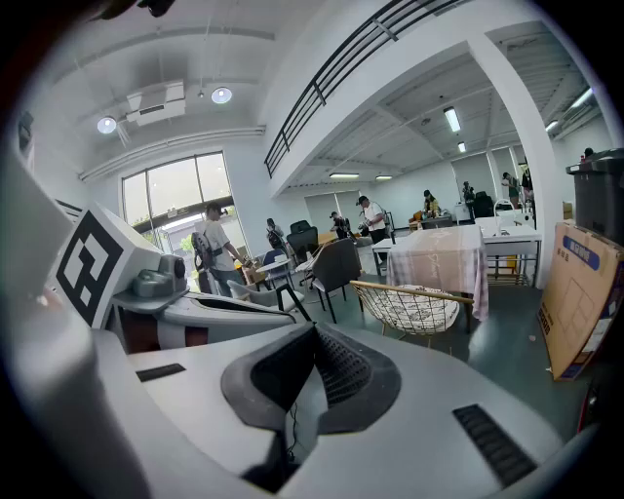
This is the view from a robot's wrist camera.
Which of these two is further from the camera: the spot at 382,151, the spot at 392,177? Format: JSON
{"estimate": "spot at 392,177"}
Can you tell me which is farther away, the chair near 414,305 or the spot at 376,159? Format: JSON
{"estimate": "spot at 376,159"}
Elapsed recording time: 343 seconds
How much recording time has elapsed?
343 seconds
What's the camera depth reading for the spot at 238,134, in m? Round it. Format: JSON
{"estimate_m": 3.5}
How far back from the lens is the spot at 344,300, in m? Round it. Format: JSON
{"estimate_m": 1.7}
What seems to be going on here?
Several people are standing and working around tables in a large room.
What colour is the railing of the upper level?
Black
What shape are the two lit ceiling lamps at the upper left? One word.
Round
